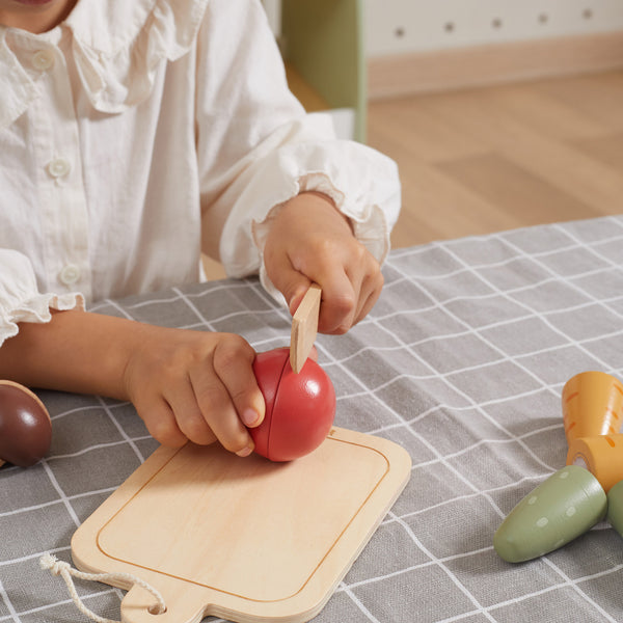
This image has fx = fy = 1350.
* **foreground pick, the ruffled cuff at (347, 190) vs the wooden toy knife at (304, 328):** The wooden toy knife.
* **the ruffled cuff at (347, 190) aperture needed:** 89 mm.
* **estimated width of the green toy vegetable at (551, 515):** 30 mm.
